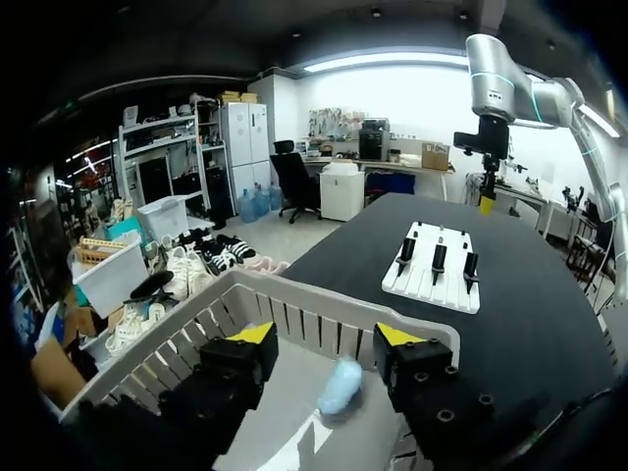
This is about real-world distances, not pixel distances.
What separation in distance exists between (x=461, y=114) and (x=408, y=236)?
3087 mm

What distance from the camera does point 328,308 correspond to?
178mm

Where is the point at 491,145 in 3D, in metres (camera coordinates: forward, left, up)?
(0.248, -0.288, 0.180)

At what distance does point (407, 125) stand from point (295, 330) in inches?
132.09

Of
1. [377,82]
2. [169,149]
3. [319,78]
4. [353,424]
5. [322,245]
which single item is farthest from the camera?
[319,78]

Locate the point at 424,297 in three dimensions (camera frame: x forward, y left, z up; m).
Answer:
(0.269, -0.138, -0.073)

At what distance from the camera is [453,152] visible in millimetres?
2417

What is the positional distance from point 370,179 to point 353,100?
1.50 meters

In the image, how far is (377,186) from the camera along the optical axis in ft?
9.57

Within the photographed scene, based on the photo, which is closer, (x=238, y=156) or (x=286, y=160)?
(x=286, y=160)

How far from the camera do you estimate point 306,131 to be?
11.646ft

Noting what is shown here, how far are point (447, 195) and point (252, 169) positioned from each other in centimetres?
317.2

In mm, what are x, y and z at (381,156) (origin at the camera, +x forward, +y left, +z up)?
(2611, -729, 1256)

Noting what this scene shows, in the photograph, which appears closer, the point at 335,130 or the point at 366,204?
the point at 366,204

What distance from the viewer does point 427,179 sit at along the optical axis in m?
2.80

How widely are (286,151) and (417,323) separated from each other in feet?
8.04

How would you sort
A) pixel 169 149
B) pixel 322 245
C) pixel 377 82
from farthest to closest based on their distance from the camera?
pixel 377 82 → pixel 169 149 → pixel 322 245

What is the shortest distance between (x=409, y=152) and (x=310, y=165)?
1.73 meters

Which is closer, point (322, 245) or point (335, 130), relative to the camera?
point (322, 245)

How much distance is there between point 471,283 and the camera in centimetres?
25.9

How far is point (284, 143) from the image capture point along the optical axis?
2.17m

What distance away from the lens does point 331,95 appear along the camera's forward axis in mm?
3010

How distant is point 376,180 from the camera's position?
2875 millimetres
